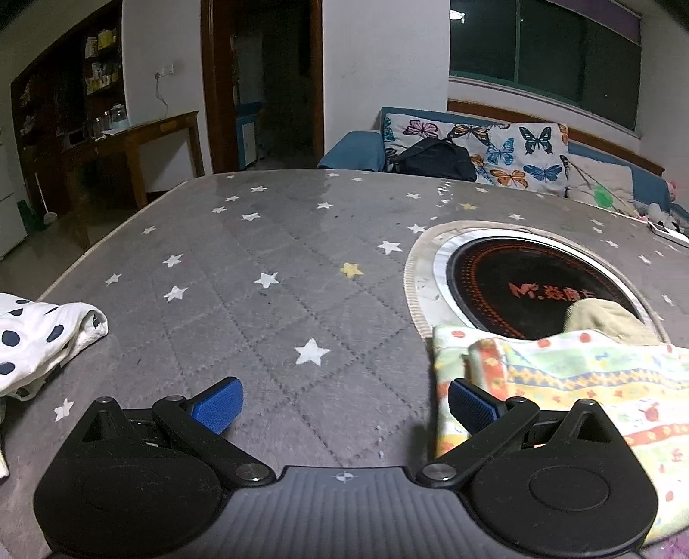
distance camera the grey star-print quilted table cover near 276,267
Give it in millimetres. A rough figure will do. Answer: About 291 millimetres.
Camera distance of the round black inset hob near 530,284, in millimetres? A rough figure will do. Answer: I'd estimate 276 millimetres.
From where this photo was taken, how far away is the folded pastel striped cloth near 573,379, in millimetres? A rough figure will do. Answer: About 173 millimetres from the camera.
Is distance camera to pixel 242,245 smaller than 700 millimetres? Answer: Yes
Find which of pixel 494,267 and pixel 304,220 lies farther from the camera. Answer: Pixel 304,220 sits farther back.
